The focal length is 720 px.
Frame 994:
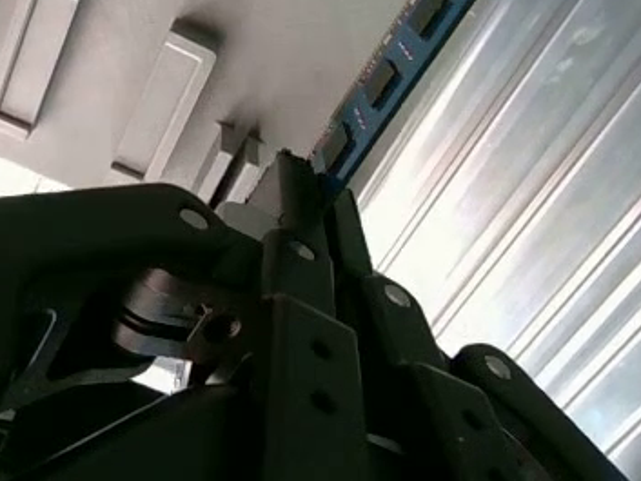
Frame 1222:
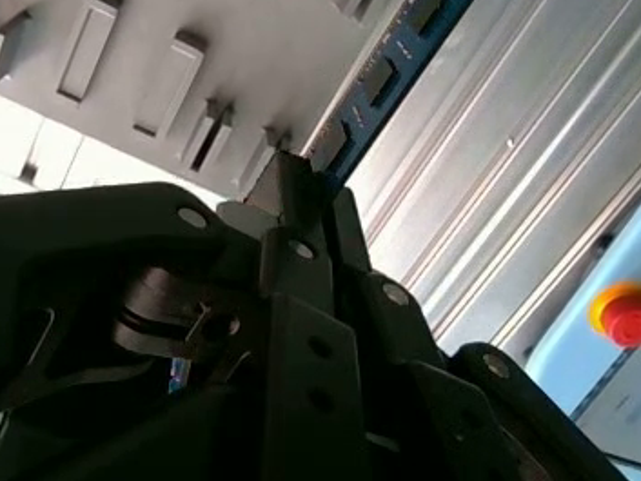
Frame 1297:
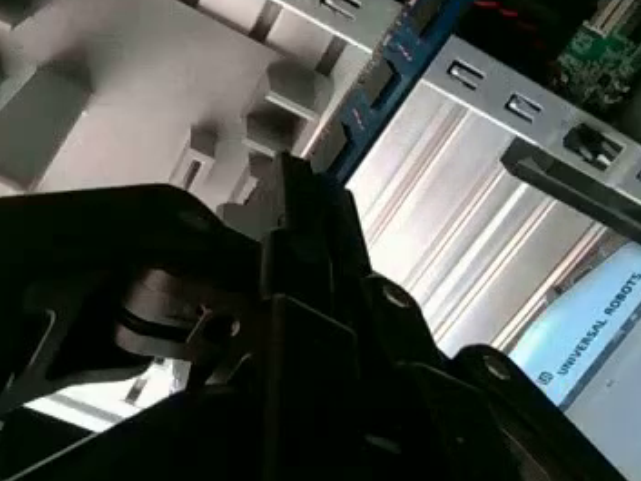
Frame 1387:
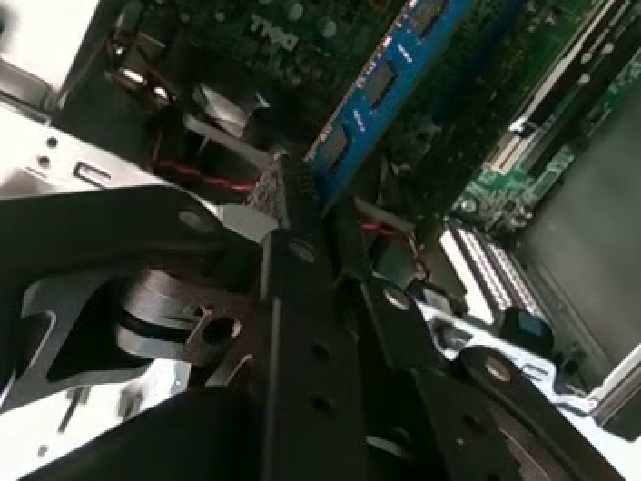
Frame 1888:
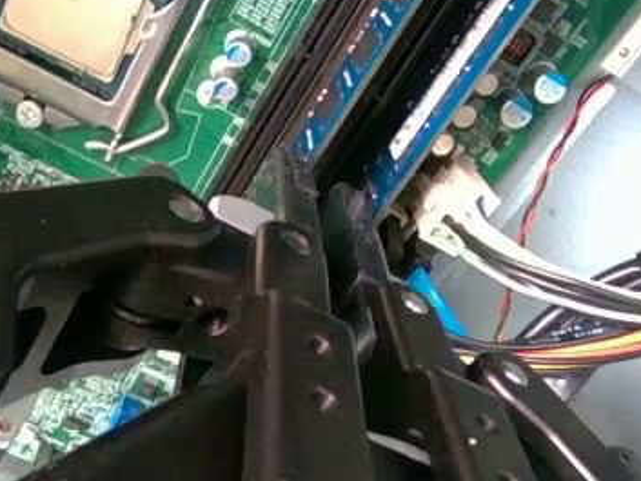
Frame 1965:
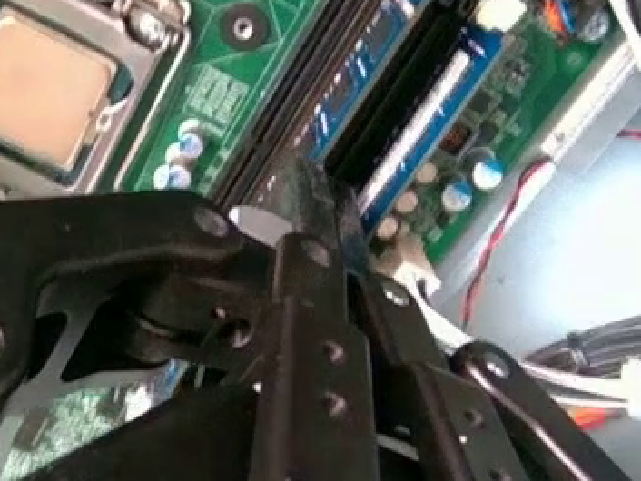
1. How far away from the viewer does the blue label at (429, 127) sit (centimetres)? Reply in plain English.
Its depth is about 17.2 cm.
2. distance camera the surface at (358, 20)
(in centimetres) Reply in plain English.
The depth is 17.2 cm.
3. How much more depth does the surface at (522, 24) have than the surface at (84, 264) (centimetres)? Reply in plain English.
Estimated 8.6 cm.
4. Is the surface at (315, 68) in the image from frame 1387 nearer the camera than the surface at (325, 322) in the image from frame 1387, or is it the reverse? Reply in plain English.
The surface at (325, 322) in the image from frame 1387 is closer.
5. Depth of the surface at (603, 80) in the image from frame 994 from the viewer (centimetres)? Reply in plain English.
27.2 cm from the camera.
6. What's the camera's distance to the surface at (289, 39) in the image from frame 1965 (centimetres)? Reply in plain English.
It's 17.6 cm away.
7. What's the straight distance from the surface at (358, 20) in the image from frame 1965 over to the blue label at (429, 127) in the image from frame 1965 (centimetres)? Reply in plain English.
I'd say 3.0 cm.
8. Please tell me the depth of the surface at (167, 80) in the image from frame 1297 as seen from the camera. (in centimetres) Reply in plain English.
Roughly 37.9 cm.
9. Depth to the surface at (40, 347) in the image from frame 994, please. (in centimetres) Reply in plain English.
9.5 cm from the camera.
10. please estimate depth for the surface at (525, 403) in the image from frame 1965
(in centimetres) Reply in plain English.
Around 11.8 cm.
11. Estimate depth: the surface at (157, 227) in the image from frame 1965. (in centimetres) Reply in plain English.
10.8 cm from the camera.
